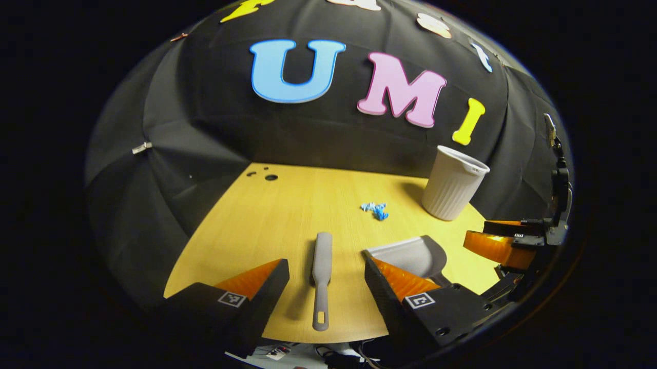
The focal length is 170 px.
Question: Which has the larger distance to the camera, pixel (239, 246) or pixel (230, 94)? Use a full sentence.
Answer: For pixel (239, 246) versus pixel (230, 94), the deeper object is pixel (230, 94).

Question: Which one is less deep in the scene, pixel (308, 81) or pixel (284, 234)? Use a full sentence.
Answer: Pixel (308, 81) and pixel (284, 234) differ in depth, and the closer of them is pixel (284, 234).

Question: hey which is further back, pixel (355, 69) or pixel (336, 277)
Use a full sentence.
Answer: Checking pixel (355, 69) against pixel (336, 277), the farther from the camera turns out to be pixel (355, 69).

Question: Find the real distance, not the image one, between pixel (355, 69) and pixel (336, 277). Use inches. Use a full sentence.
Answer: Measured in 3D, the distance from pixel (355, 69) to pixel (336, 277) is 28.6 inches.

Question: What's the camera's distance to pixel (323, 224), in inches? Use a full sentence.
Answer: From the lens, pixel (323, 224) is about 17.4 inches away.

